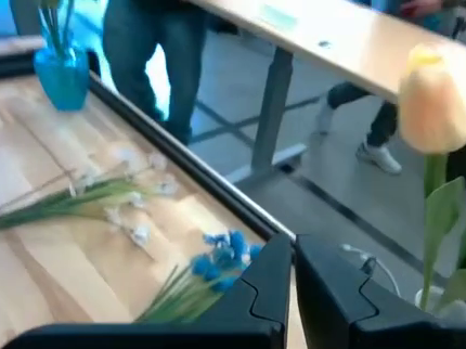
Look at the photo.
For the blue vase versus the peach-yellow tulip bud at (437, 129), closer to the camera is the peach-yellow tulip bud.
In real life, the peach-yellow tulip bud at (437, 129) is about 1.7 in long.
